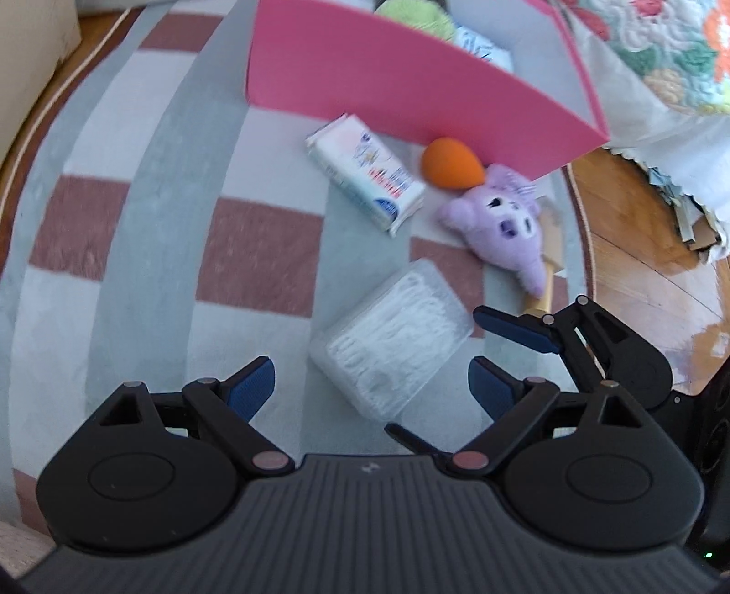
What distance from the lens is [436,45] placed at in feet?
0.539

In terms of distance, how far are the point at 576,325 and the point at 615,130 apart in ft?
1.279

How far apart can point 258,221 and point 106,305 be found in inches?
4.41

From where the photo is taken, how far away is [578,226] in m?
0.350

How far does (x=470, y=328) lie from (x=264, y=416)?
0.460 feet

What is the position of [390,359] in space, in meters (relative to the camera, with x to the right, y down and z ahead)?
(0.012, 0.044, 0.192)

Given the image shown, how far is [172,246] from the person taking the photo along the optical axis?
18.3cm

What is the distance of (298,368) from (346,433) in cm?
5.1

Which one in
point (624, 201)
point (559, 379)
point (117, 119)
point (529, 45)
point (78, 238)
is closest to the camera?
point (78, 238)

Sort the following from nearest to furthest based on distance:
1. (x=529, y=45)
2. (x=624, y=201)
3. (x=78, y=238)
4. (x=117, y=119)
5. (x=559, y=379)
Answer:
(x=78, y=238), (x=117, y=119), (x=559, y=379), (x=529, y=45), (x=624, y=201)

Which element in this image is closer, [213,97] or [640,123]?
[213,97]

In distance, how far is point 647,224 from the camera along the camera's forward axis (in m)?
0.485

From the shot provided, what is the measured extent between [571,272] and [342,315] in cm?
26.1

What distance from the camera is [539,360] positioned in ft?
0.894

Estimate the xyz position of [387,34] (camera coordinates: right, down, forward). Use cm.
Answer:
(1.1, -14.3, 15.9)

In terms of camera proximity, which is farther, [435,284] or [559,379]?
[559,379]

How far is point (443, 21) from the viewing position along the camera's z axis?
0.238 meters

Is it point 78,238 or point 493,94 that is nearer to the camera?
point 78,238

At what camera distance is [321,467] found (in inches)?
2.29

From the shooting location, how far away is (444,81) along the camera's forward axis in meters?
0.195

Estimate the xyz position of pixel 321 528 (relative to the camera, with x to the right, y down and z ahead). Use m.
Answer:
(-0.007, 0.038, 0.043)

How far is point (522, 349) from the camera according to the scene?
266mm

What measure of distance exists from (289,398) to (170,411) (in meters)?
0.115
